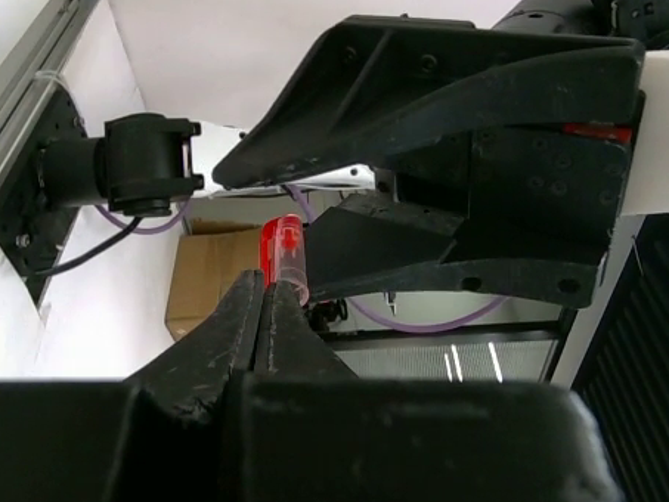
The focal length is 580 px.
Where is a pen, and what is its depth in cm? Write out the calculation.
Location: (285, 250)
Endpoints: (260, 262), (304, 259)
Span in the image = √((304 − 260)² + (262 − 259)²) = 44 px
Real span ≈ 1.3 cm
Depth = focal length × real span ÷ span in the image = 580 × 1.3 ÷ 44 = 17.1 cm
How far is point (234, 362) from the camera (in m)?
0.087
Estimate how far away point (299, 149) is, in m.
0.169
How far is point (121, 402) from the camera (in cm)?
3.9
